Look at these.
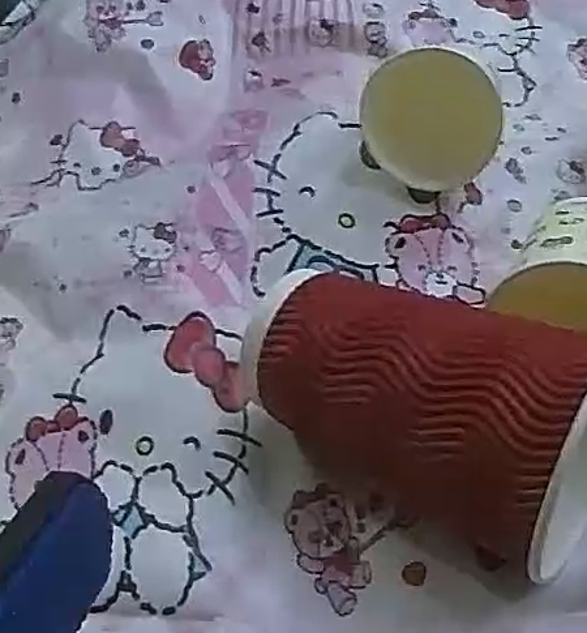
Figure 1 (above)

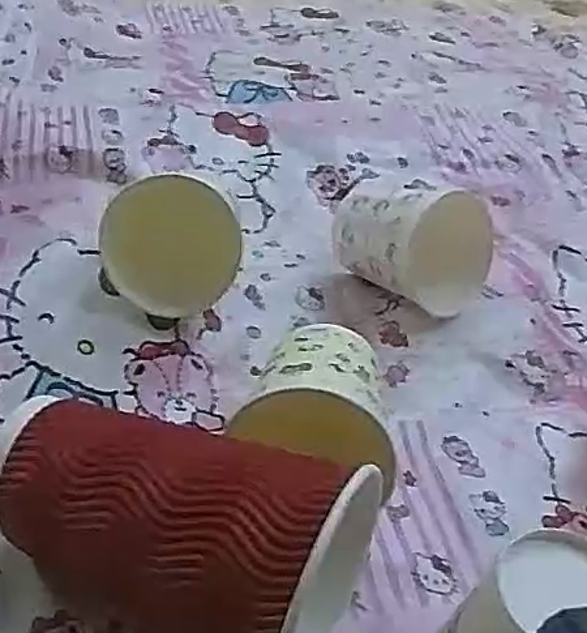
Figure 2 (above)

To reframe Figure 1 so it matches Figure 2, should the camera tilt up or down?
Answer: up
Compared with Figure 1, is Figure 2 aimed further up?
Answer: yes
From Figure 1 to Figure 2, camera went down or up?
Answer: up
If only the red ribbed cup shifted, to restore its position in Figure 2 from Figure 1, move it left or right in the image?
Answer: left
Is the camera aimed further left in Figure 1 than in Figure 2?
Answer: yes
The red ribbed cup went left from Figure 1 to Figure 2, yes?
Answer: yes
